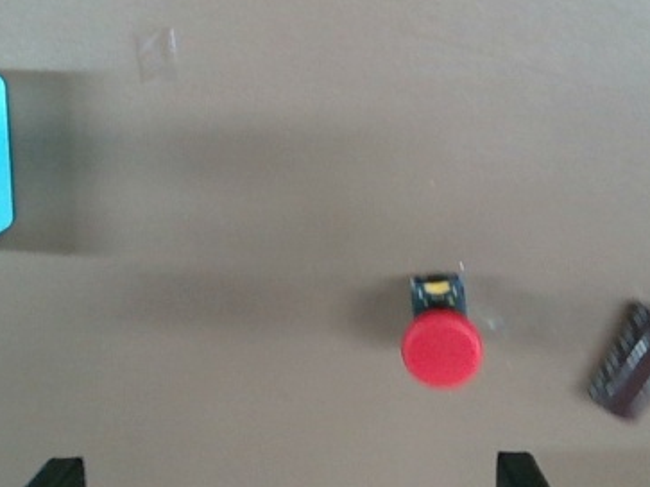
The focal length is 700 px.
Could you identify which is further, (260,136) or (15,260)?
(15,260)

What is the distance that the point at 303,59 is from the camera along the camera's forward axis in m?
0.380

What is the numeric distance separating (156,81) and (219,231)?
9.4 cm

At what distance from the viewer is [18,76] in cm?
40.4

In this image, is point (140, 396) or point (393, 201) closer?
point (393, 201)

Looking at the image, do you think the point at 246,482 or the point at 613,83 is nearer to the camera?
the point at 613,83

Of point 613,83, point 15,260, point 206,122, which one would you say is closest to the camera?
point 613,83

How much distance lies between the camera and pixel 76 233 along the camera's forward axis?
42.4 cm

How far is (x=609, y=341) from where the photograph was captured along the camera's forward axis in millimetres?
396

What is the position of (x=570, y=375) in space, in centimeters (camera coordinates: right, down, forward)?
(14.3, 7.6, 40.5)

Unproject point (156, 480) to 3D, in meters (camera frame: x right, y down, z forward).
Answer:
(-0.109, 0.153, 0.458)

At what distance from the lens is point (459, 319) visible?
330mm

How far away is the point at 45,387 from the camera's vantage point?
1.484 feet

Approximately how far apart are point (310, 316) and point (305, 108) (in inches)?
4.82

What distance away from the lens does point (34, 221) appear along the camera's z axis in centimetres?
42.6

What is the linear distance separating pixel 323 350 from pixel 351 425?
0.168 feet

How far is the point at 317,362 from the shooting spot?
42.3cm

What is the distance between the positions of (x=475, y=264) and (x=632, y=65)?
136mm

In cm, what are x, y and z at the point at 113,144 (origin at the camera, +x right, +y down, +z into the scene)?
(-12.4, -5.9, 40.7)

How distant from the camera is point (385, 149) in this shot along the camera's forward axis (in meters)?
0.386

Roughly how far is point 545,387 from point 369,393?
10.3 centimetres

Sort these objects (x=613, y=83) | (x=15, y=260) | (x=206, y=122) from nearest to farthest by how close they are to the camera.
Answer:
(x=613, y=83) < (x=206, y=122) < (x=15, y=260)

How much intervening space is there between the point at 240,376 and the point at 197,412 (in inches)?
1.50
